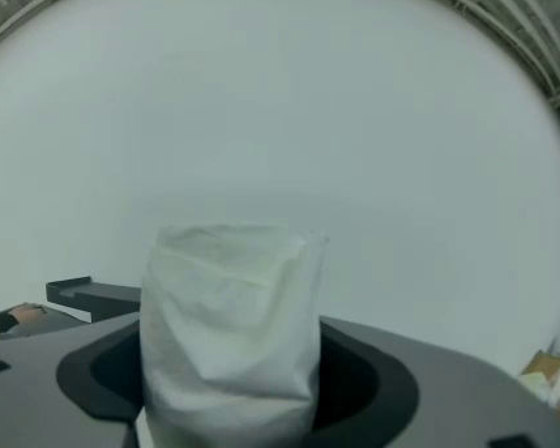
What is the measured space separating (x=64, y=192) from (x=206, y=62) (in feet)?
1.210

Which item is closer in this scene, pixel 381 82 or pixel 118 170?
pixel 118 170

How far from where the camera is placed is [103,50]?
25.9 centimetres

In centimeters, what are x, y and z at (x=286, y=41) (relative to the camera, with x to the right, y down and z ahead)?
(3.7, -38.6, 33.5)

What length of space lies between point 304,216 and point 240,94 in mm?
230

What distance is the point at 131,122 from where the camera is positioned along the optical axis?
9.94 inches

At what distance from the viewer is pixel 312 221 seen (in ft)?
0.941

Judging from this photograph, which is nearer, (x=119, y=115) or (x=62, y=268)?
(x=62, y=268)

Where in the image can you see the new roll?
(233, 282)

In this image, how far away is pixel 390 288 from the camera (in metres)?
0.300

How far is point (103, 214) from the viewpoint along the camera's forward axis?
0.745 ft

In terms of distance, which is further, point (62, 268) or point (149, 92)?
point (149, 92)

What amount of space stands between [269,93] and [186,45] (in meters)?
0.231

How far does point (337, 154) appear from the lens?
0.309 metres

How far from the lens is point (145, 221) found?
9.49 inches

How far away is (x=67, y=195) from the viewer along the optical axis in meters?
0.214

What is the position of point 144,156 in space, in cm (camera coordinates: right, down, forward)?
(-20.9, -10.9, 25.1)

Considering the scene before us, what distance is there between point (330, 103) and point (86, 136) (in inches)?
17.97
